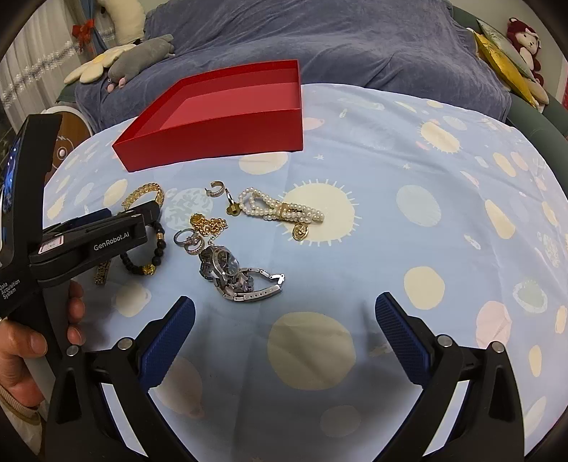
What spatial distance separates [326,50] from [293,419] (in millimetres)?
931

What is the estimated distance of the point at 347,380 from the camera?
106mm

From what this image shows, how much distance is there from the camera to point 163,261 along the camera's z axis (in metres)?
0.164

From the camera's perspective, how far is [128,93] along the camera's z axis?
0.706 metres

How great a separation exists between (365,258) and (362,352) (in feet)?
0.217

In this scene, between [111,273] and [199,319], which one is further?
[111,273]

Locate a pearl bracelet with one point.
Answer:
[279, 209]

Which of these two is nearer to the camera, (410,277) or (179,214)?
(410,277)

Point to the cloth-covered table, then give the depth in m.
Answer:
[444,213], 0.166 m

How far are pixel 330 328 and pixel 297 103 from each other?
30.2cm

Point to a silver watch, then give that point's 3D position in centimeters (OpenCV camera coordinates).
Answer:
(236, 276), at (-3.2, 3.1, 14.7)

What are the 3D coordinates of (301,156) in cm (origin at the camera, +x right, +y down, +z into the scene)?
(1.8, -7.7, 22.0)

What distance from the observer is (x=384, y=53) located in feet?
1.920

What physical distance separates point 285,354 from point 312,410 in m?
0.040

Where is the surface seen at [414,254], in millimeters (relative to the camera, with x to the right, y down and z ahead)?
(100, 18, 148)

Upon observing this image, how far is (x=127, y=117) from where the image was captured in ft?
2.549

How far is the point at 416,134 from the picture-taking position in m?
0.234

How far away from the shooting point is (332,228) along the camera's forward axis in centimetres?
16.8

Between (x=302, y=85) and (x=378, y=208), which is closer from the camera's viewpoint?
(x=378, y=208)

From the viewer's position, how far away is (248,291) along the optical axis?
14.0cm
